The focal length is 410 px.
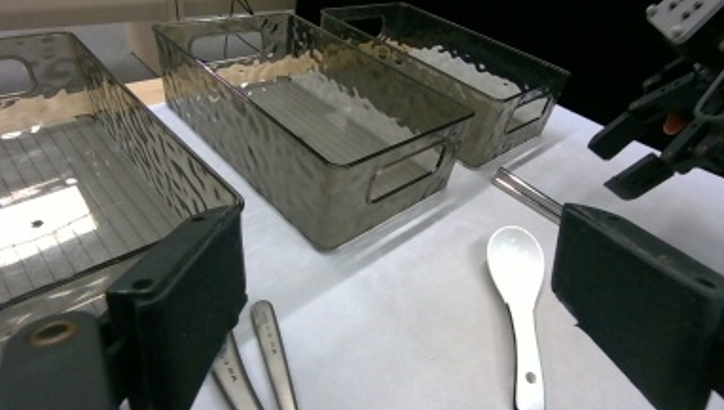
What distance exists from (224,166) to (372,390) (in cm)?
22.1

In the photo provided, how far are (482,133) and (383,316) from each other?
20.8cm

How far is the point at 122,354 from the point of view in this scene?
0.202 ft

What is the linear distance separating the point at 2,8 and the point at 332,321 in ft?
4.318

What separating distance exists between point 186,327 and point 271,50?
1.474 feet

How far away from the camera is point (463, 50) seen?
0.529 m

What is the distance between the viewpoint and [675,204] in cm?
41.5

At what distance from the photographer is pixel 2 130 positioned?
33.6cm

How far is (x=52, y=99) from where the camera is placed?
346 millimetres

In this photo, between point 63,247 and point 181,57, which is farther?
point 181,57

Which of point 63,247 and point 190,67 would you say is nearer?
point 63,247

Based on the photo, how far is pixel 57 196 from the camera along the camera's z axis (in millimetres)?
292

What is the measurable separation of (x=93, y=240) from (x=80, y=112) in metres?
0.161

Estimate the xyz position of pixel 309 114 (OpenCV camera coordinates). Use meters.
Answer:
(-0.055, -0.096, 0.435)

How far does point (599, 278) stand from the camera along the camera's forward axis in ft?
0.265

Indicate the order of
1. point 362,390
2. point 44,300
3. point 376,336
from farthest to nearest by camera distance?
1. point 376,336
2. point 362,390
3. point 44,300

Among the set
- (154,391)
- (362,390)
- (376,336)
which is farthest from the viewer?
(376,336)

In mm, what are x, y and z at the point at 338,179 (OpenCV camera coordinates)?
(-14, -16, 249)

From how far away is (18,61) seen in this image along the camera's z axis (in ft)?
1.036

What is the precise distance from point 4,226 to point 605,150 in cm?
45.5

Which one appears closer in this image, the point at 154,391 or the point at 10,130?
the point at 154,391

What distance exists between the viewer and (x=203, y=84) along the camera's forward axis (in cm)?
33.1

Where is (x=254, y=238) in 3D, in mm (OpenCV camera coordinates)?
(-76, 23, 293)
